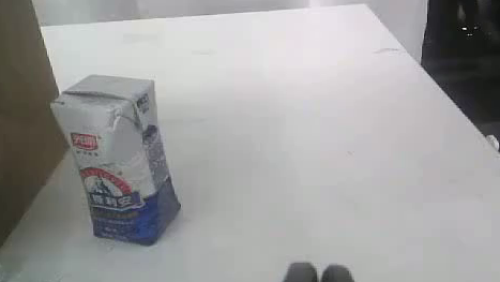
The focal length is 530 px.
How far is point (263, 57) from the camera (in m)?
0.61
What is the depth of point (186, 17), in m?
0.73
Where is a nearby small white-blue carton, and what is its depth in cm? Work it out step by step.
Pixel: (118, 158)
Edges: (98, 75), (134, 243)
Apparent size = sqrt((134 - 98)^2 + (243 - 75)^2) = 172 px
Actual size: about 11.0 cm
Distance from the camera = focal length * actual size / apparent size = 530 * 11.0 / 172 = 33.9 cm
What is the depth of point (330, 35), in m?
0.66
